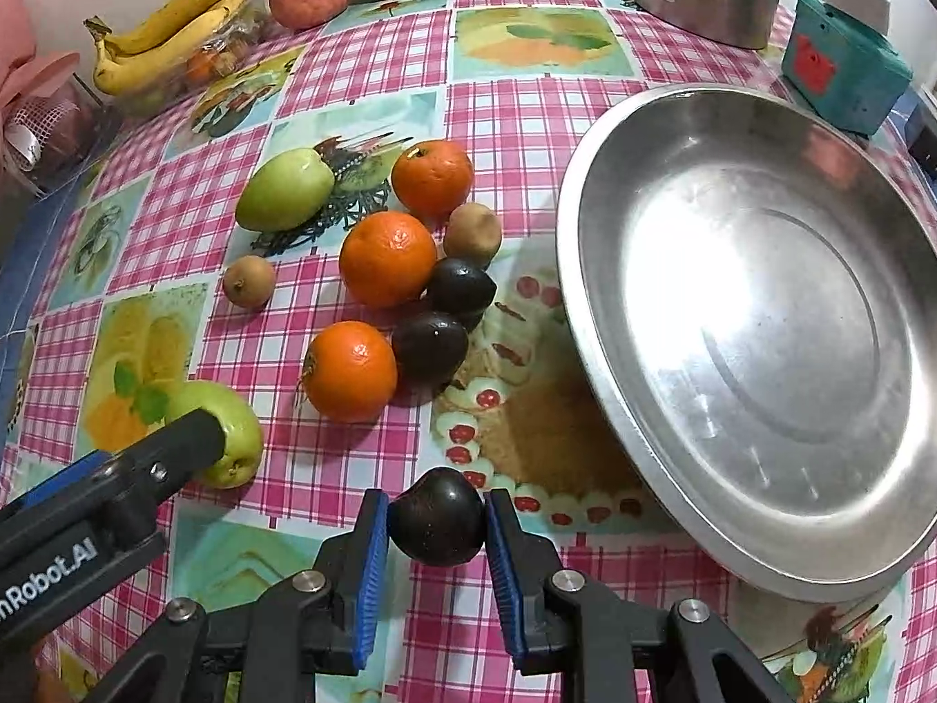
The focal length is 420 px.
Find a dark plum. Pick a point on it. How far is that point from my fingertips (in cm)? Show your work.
Where the fingertips would meet: at (435, 509), depth: about 12.9 cm
Dark plum: at (435, 516), depth: about 11.0 cm
Ahead = object depth - fingertip depth = 11.0 - 12.9 = -1.9 cm
Right of the fingertips: about 0.0 cm
Down from the fingertips: about -0.4 cm
Total distance = sqrt(ahead^2 + right^2 + down^2) = sqrt((-1.9)^2 + 0.0^2 + (-0.4)^2) = 1.9 cm
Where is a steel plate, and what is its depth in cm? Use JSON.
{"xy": [772, 527], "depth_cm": 11.5}
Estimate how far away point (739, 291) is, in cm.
14.4
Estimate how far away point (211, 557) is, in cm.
16.7
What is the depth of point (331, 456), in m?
0.168
